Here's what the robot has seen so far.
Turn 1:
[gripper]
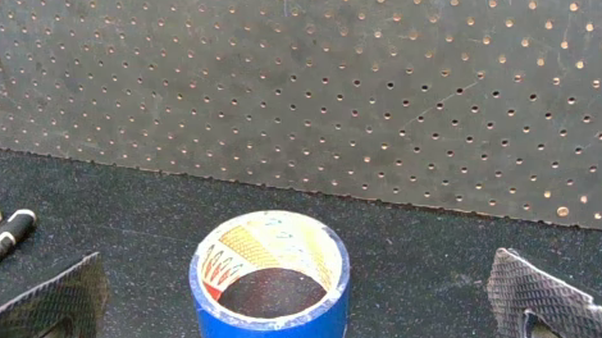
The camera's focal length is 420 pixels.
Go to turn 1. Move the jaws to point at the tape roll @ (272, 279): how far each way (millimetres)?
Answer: left 21 mm; down 158 mm
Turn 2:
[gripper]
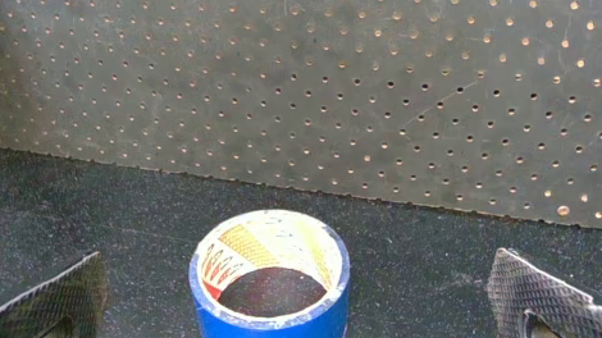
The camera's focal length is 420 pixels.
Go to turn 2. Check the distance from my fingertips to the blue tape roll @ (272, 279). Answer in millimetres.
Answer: roughly 206 mm
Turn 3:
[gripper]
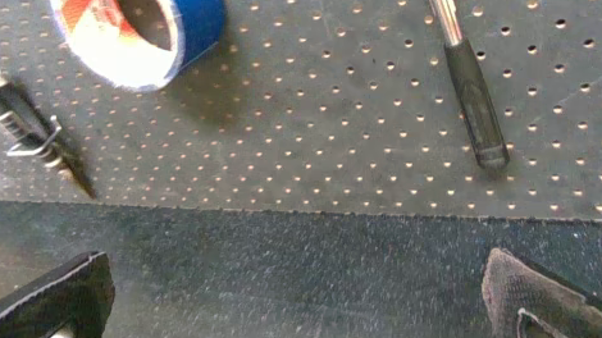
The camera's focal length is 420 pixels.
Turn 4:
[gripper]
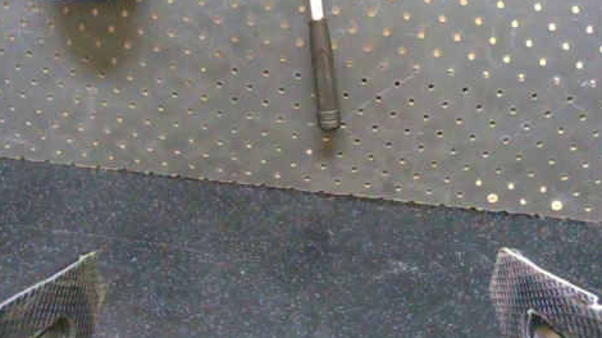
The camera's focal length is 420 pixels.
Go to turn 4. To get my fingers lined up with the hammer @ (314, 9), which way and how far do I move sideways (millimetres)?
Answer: right 7 mm
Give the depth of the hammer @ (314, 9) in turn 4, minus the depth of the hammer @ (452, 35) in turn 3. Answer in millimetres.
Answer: 71 mm
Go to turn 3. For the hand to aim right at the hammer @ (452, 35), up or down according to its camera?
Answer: up
